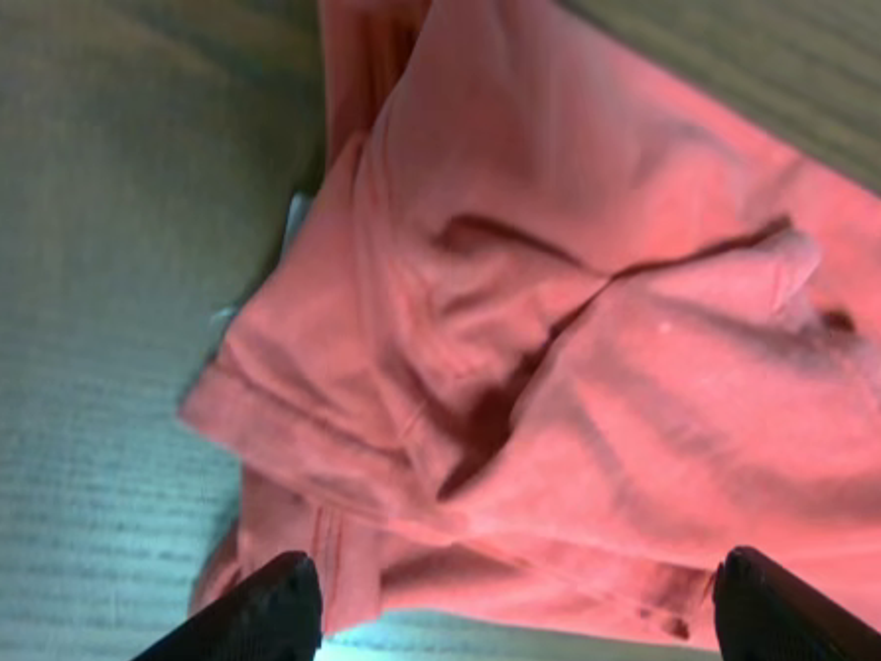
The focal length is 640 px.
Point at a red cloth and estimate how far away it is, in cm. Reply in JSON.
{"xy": [608, 356], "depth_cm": 19.8}
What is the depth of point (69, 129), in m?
0.164
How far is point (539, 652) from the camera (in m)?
0.229
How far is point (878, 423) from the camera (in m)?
0.225
